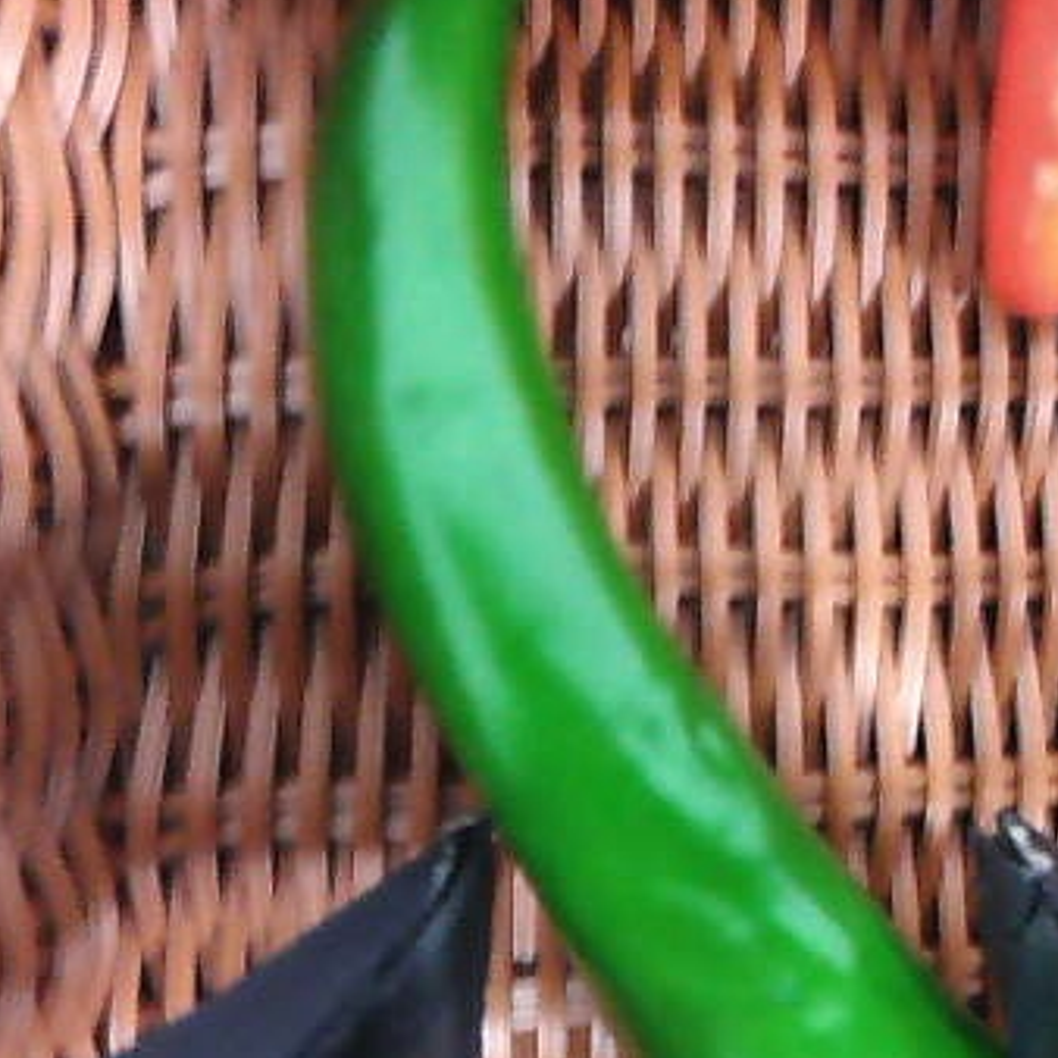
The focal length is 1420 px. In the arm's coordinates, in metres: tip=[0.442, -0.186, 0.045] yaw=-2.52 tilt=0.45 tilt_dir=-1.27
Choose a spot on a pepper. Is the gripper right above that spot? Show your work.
Pepper: pixel (564, 671)
Where the gripper would land: (739, 865)
Gap right in the picture: about -0.017 m
Gap up in the picture: about 0.018 m
Picture right, in the arm's axes = (cos(yaw), sin(yaw)) = (cos(-2.52), sin(-2.52)) = (-0.813, -0.582)
Picture up, in the arm's axes = (-sin(yaw), cos(yaw)) = (0.582, -0.813)
Move = gap right * picture right + gap up * picture up = -0.017 * (-0.813, -0.582) + 0.018 * (0.582, -0.813) = (0.024, -0.005) m
Target = tip + move = (0.442, -0.186) + (0.024, -0.005) = (0.466, -0.191) m
Length of the move = sqrt(0.024^2 + (-0.005)^2) = 0.025 m
Lined up (within 0.02 m)? 0.025 >= 0.02, so no
